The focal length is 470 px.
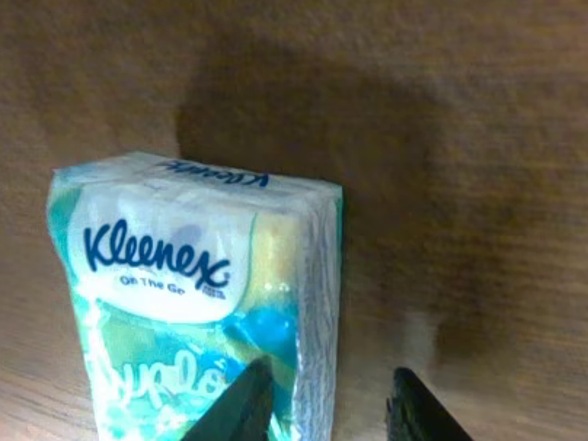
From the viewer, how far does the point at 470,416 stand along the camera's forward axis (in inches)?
3.81

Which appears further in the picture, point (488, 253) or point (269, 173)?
point (269, 173)

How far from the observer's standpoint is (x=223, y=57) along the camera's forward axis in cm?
10.1

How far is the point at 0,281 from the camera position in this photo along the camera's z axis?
191 mm

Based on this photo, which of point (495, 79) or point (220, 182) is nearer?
point (495, 79)

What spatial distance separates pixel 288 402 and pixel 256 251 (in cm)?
3.0

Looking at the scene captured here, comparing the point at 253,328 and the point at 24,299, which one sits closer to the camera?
the point at 253,328

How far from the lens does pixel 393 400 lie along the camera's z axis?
86 millimetres

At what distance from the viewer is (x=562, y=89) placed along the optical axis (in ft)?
0.23

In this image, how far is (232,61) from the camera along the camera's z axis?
0.328 ft

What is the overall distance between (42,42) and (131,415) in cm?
9.9

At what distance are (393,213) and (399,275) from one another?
1.3cm

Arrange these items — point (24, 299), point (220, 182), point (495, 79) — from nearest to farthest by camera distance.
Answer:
point (495, 79)
point (220, 182)
point (24, 299)

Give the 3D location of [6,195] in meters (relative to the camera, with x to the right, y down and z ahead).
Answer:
(-0.097, -0.008, 0.167)

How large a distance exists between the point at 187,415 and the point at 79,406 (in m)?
0.12

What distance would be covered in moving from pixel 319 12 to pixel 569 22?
42mm

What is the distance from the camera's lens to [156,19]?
10.7cm

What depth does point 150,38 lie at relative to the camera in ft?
0.36

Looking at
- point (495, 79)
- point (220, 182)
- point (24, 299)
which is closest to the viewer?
point (495, 79)

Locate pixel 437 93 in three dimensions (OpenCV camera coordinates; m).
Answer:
(0.025, -0.022, 0.080)

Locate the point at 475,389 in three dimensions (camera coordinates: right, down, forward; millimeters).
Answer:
(37, 34, 94)

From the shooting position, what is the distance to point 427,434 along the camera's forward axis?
6.4 centimetres
